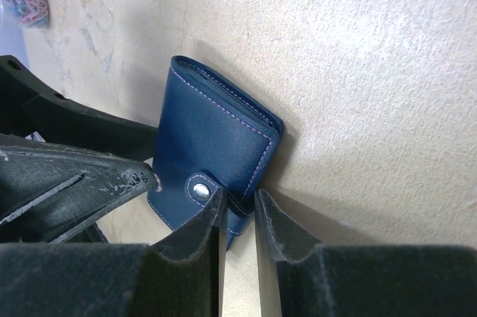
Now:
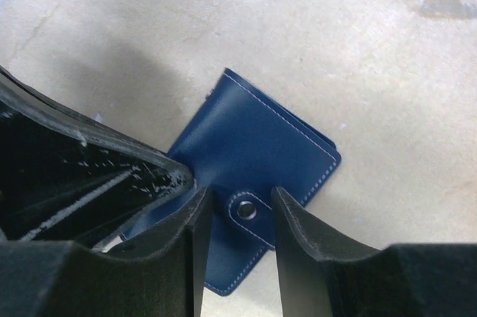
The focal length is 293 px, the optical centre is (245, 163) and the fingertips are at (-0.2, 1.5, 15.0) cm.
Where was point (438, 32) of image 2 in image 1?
out of view
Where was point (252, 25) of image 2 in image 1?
[208, 16]
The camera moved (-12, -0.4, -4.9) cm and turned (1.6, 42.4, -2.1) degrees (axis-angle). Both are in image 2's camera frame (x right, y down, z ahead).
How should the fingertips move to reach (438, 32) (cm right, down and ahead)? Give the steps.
Same point in image 1: out of view, so can't triangulate
Estimated depth ≈ 14.6 cm
Right of the camera ≈ 9.8 cm
Down from the camera ≈ -6.6 cm
From the fingertips = (right, down, depth) − fingertips = (9.8, -6.6, 14.6) − (-0.2, 1.5, 15.0) = (10.0, -8.1, -0.4) cm
Is that point where the fingertips would close? no
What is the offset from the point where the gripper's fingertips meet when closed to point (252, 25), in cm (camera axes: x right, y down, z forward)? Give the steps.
Same point in image 1: (208, 16)
Lens distortion: small
Without the rotation = (208, 16) rotated by (-1.6, -42.4, 2.1) degrees = (-84, -52)
Disparity in x = -84 − 252 = -336 px
Pixels from centre = -84 − 245 = -329 px
Depth = (focal length × move right − pixels from centre × move ahead) / disparity = (293 × (-12) − (-329) × (-4.9)) / (-336) = (-3516 − 1612.1) / (-336) = -5128.1 / (-336) = 15.3 cm
Right of the camera = (x − centre x) × depth / focal length = (252 − 245) × 15.3 / 293 = 0.4 cm
Down from the camera = (y − centre y) × depth / focal length = (25 − 163) × 15.3 / 293 = -7.2 cm
From the fingertips = (right, down, depth) − fingertips = (0.4, -7.2, 15.3) − (-0.2, 1.5, 15.0) = (0.6, -8.7, 0.3) cm
Is that point where the fingertips would close? no
